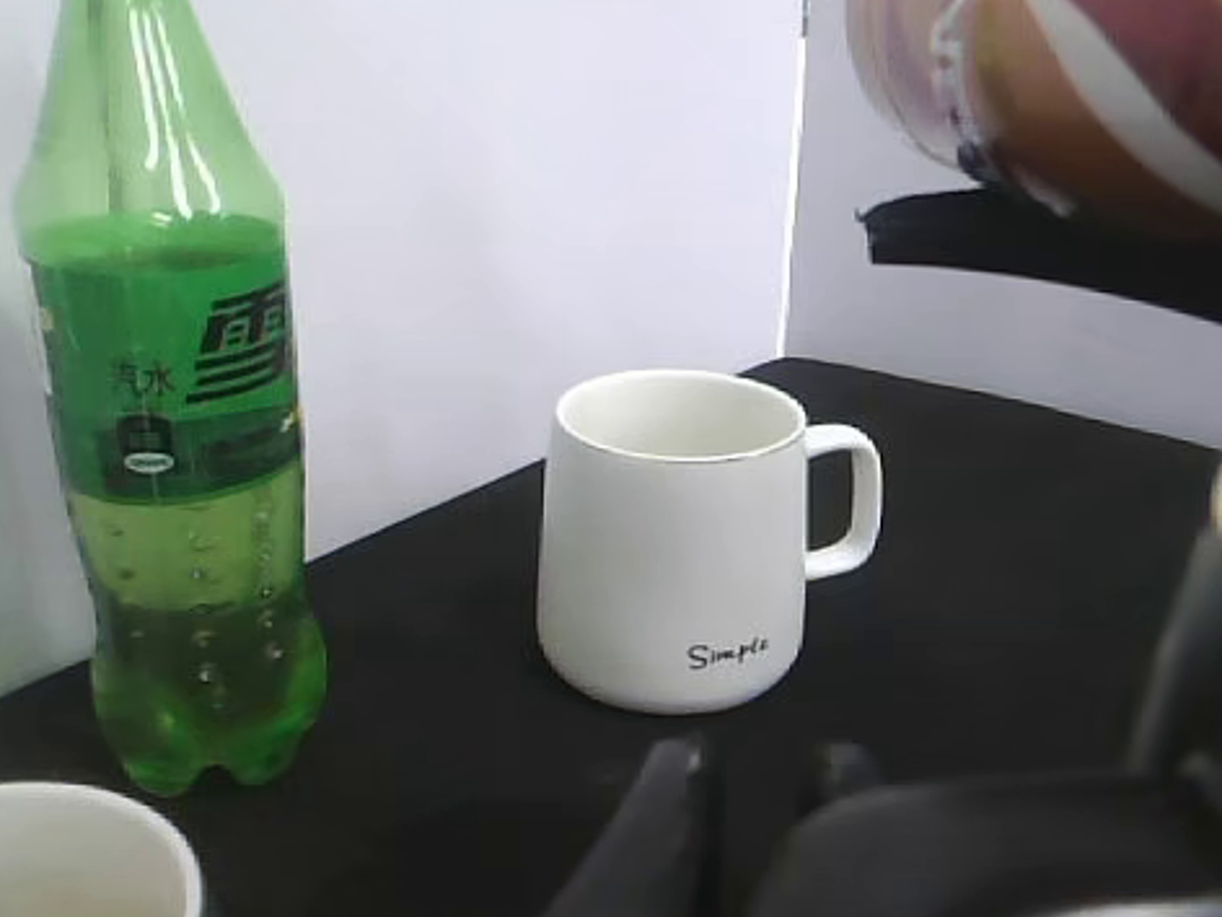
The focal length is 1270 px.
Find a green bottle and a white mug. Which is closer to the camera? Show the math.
Green bottle: at (179, 369), depth ≈ 30.8 cm
White mug: at (689, 540), depth ≈ 39.0 cm
Comparison: 30.8 < 39.0
Closer: green bottle
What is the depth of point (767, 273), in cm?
75.2
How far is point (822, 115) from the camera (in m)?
0.73
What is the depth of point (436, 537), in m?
0.51
